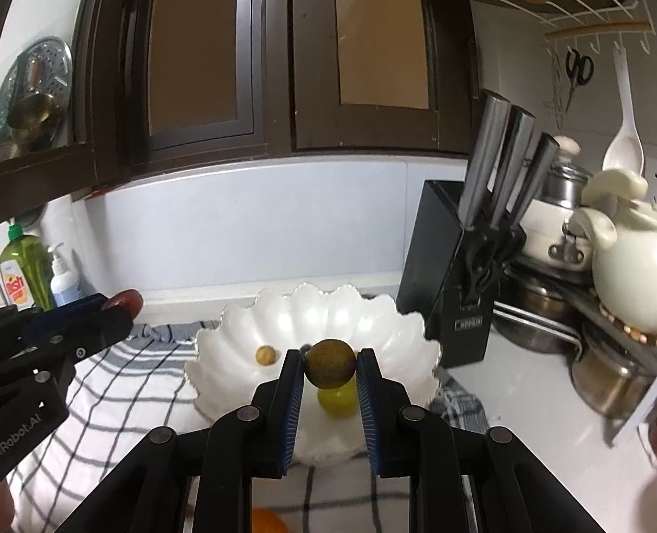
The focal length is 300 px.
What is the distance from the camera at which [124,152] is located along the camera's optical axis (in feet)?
1.43

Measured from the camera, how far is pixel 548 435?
22.7cm

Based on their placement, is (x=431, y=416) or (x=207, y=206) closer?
(x=431, y=416)

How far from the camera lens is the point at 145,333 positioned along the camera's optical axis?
42.4cm

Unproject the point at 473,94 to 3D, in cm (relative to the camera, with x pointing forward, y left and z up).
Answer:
(44.6, -27.7, 33.3)

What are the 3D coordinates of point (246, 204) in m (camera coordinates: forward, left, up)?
(0.431, 0.125, 0.094)

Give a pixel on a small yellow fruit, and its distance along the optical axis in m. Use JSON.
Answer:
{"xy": [264, 355], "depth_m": 0.363}

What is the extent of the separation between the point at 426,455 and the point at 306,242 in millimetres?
422

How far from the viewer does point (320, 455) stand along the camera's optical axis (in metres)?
0.19

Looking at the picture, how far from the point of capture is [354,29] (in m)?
0.40

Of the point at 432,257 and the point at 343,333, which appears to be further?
the point at 343,333

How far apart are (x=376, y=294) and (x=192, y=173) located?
1.196 feet

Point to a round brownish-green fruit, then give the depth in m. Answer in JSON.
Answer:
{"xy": [329, 363], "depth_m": 0.116}

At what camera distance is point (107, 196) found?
383 mm

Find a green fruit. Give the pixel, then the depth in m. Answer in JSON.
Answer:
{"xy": [338, 401], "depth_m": 0.273}

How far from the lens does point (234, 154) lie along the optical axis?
19.90 inches

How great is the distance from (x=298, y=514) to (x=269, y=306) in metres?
0.29

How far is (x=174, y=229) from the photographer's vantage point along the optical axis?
42.9cm

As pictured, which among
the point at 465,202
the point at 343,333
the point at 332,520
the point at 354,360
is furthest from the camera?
the point at 343,333

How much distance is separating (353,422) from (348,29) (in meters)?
0.60

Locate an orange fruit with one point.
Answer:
(269,532)
